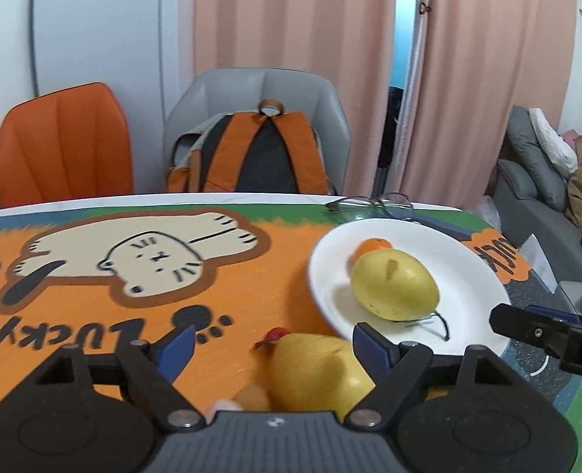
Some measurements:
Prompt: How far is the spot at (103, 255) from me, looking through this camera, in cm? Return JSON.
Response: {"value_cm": 31.2}

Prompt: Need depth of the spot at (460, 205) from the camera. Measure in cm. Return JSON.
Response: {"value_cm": 182.3}

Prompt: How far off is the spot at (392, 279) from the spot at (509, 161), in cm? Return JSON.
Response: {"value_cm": 198.4}

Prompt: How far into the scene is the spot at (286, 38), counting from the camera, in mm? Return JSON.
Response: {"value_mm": 1184}

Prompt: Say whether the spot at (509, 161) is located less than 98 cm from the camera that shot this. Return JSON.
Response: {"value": false}

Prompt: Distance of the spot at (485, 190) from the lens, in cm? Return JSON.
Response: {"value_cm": 178.9}

